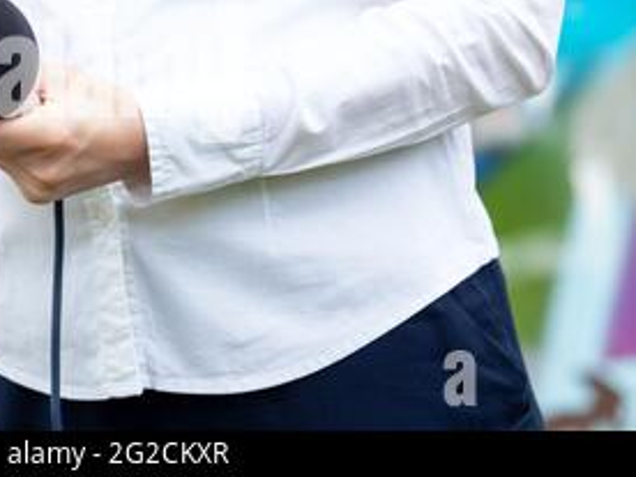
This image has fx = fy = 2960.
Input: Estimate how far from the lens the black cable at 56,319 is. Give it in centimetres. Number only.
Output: 186
